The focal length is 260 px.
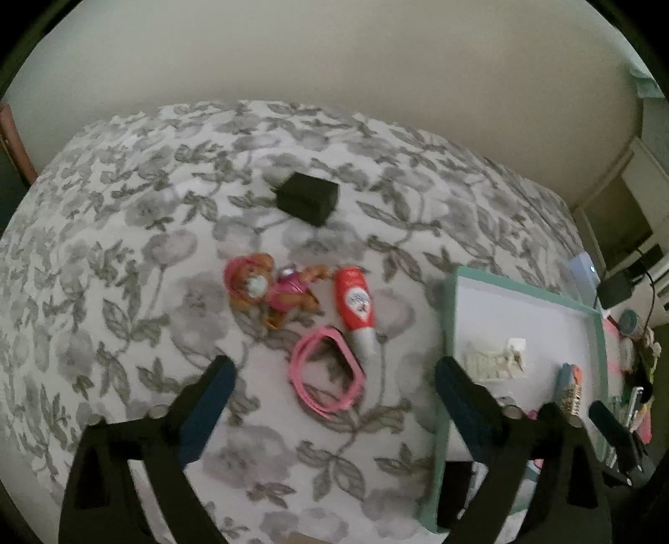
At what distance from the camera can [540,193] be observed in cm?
36.2

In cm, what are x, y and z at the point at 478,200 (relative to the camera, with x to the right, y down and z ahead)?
(20.6, -12.3, 30.7)

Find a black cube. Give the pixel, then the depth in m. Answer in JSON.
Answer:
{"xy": [310, 199], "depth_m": 0.229}

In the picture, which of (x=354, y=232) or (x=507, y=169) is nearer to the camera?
(x=354, y=232)

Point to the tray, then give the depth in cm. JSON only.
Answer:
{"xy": [450, 318], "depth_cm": 20.2}

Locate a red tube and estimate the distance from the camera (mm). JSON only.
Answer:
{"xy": [356, 312], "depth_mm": 198}

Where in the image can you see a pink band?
(326, 379)

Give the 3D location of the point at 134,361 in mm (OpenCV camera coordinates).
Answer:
(-177, 66, 171)

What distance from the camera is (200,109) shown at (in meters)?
0.349

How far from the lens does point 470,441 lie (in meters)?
0.071

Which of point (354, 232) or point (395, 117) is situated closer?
point (354, 232)

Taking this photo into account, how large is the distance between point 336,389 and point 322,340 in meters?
0.041

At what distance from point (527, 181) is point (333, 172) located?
40.4 centimetres

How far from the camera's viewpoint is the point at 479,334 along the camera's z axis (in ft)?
0.716

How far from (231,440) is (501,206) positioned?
435mm

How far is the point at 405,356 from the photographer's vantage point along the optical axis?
206 millimetres

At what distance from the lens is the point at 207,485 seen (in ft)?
0.457

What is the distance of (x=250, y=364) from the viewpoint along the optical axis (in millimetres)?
189

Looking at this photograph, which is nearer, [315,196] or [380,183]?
[315,196]

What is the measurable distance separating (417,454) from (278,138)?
401mm

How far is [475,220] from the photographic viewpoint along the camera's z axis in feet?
0.919
